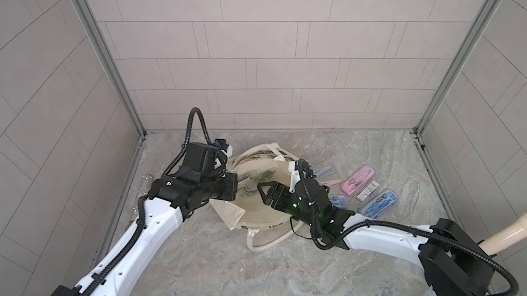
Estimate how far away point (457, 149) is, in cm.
101.8
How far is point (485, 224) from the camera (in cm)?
89.9
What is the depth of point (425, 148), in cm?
120.9
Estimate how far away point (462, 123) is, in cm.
100.4
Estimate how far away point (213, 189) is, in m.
0.648
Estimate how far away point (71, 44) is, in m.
0.841
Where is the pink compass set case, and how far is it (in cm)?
(350, 188), 102.3 cm
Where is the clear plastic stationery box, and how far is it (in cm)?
(371, 187), 101.3 cm
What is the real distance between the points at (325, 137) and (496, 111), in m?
0.552
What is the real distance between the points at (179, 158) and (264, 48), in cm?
54.9
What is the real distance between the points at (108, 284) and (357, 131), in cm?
103.4
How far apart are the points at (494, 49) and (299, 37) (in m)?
0.570
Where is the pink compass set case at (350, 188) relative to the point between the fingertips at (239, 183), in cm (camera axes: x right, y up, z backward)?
36.6, -4.1, -23.2
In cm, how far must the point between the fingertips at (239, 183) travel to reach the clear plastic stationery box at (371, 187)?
49.1
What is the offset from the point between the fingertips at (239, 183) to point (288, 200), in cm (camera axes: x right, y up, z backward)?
13.0, -3.8, 6.0
